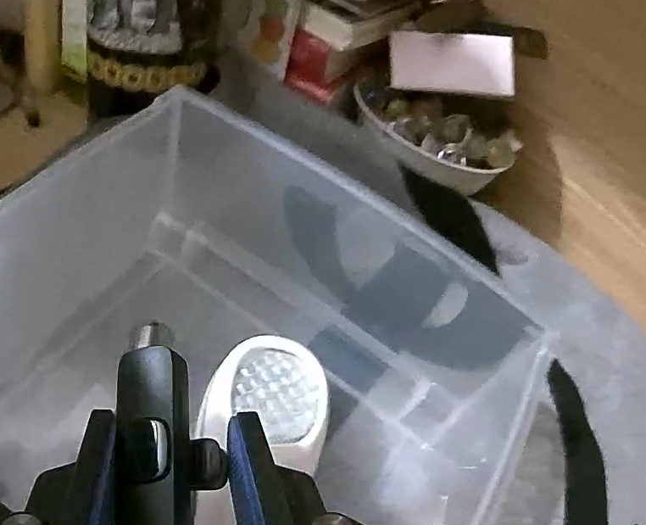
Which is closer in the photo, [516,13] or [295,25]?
[295,25]

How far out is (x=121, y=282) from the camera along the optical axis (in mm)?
208

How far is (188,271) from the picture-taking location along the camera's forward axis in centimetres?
22.1

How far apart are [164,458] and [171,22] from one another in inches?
7.87

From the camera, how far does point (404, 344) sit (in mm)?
202

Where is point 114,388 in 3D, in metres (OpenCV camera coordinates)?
(-0.076, 0.046, 0.177)

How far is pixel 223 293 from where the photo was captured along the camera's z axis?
21.9cm

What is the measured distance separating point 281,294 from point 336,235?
4.6cm

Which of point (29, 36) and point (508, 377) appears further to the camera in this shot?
point (29, 36)

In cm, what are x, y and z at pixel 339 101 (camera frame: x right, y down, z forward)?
(1.3, -9.3, 29.6)

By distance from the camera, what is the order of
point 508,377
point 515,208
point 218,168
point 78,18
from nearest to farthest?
point 508,377 < point 218,168 < point 78,18 < point 515,208

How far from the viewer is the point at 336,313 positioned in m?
0.21

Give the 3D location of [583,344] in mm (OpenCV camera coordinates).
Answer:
(155, 42, 275)

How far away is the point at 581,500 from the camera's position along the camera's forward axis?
0.21 m

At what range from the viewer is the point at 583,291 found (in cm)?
30.4

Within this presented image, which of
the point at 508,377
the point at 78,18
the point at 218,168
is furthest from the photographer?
the point at 78,18

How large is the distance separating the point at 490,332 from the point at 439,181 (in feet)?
0.44

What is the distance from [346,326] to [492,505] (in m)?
0.11

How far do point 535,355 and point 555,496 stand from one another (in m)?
0.10

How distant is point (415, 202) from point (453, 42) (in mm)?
92

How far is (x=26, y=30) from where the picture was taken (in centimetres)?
27.2

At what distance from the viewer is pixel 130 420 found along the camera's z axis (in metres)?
0.10

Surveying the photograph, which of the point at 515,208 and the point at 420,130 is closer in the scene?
the point at 420,130
